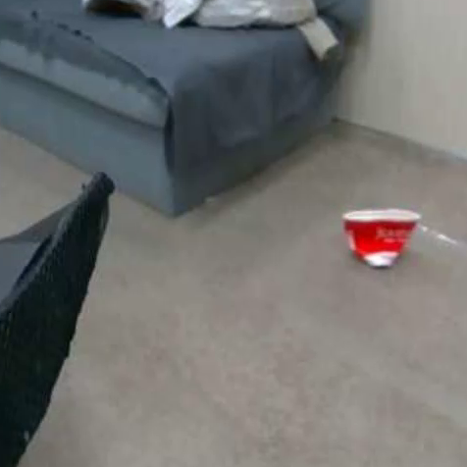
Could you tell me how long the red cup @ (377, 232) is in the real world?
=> The longest measurement of the red cup @ (377, 232) is around 12.5 cm.
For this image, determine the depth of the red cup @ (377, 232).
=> Along the camera's viewing axis, the red cup @ (377, 232) is 99.2 cm out.
